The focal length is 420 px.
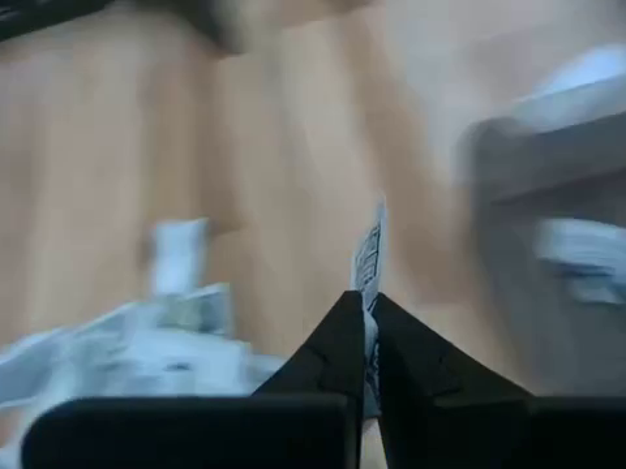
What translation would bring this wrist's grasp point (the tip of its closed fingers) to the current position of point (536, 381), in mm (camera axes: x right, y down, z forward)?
(105, 59, 110)

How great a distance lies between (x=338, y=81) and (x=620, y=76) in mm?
193

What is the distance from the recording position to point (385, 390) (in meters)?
0.083

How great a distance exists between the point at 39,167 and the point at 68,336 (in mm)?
161

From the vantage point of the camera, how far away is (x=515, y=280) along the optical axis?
9.54 inches

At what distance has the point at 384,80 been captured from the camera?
327 mm

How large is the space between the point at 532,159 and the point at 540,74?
108mm

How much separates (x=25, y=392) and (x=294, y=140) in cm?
24.7

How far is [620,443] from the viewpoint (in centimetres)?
3.5

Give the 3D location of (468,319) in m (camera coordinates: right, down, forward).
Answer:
(0.090, 0.049, 0.241)

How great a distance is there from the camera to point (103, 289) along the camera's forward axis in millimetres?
299

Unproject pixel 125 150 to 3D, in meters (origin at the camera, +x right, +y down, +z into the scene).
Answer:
(-0.153, -0.069, 0.350)

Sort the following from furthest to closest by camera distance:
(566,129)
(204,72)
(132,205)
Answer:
(204,72) > (132,205) > (566,129)

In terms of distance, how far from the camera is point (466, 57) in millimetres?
320

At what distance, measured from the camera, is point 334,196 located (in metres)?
0.294

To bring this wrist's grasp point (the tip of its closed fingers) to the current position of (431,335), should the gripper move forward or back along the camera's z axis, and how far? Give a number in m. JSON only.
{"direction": "back", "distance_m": 0.030}

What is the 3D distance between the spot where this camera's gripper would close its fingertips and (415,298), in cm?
15.3

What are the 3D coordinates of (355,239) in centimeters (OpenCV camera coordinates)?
(2.8, 0.3, 27.7)

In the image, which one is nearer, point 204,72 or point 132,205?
point 132,205

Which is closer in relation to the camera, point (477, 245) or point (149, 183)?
point (477, 245)

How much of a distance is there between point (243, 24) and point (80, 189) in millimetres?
203

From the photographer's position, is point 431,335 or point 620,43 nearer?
point 431,335

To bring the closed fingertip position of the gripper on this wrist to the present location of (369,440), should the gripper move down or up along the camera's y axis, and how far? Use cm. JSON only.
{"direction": "down", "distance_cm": 9.3}

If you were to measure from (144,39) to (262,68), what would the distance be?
0.134 metres

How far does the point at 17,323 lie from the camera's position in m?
0.302

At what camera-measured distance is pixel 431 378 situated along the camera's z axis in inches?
2.47

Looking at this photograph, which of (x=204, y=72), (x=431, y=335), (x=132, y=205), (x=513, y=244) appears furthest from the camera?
(x=204, y=72)
